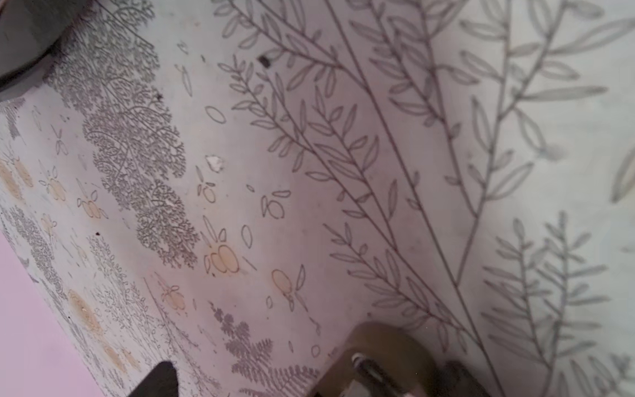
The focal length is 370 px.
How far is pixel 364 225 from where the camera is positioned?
9.2cm

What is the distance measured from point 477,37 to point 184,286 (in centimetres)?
14.9

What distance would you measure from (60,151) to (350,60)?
0.167 metres

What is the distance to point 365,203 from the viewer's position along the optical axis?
0.088 metres

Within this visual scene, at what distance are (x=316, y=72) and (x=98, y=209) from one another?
15.2 centimetres

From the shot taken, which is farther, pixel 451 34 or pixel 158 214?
pixel 158 214

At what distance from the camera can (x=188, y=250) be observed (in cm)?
14.9

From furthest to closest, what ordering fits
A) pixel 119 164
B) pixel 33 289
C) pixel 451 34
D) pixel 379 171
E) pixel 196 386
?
1. pixel 33 289
2. pixel 196 386
3. pixel 119 164
4. pixel 379 171
5. pixel 451 34

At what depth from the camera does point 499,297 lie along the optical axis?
81mm

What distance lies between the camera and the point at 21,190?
24.4 centimetres

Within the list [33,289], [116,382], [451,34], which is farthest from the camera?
[33,289]

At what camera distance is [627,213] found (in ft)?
0.198

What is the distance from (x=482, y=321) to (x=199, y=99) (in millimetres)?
89

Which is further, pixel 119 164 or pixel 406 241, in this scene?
pixel 119 164

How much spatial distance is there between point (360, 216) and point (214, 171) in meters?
0.050

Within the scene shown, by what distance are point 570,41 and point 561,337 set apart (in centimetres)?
5.4

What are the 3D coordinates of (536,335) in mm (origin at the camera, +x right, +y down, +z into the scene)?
(45, 26, 80)

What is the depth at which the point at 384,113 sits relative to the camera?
7.5cm

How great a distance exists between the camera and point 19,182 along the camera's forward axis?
237 mm

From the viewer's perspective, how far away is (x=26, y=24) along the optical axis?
0.317ft

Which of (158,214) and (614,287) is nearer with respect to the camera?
(614,287)

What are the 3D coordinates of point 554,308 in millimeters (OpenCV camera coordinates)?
(46, 20, 75)

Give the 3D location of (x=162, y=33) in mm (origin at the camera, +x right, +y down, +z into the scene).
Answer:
(-43, -43, 99)
